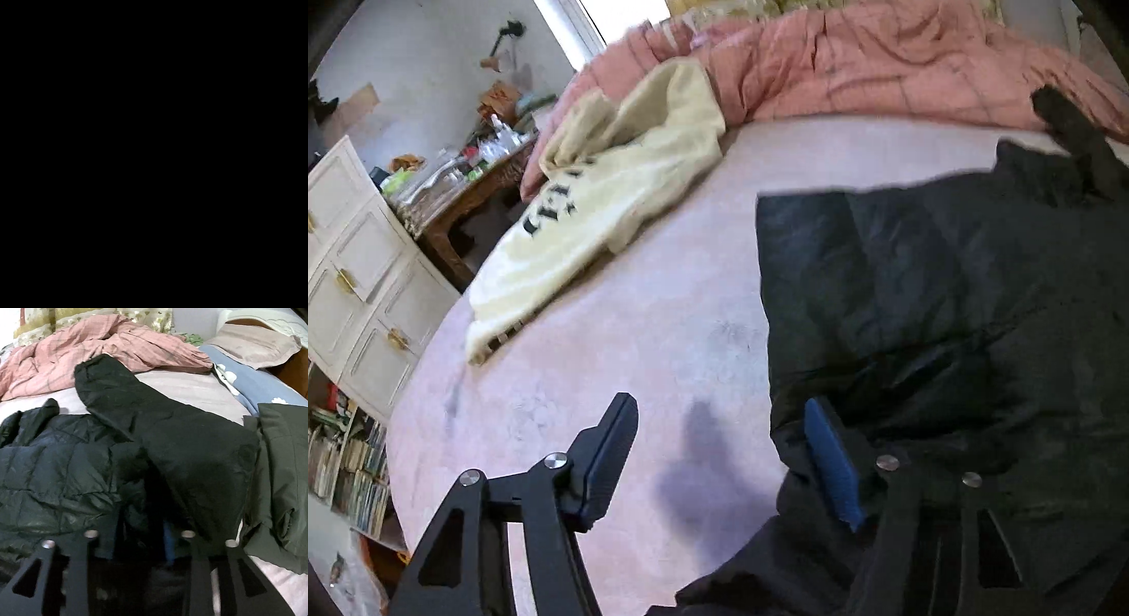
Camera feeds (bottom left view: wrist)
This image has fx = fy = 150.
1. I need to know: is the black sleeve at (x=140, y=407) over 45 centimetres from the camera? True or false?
false
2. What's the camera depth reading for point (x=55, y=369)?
29.8 centimetres
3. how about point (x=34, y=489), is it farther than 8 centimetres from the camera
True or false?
true
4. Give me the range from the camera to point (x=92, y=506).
12.1 centimetres
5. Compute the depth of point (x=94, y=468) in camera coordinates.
13.6 centimetres
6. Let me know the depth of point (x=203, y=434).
15.5 centimetres
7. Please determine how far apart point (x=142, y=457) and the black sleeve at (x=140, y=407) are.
8.1 centimetres
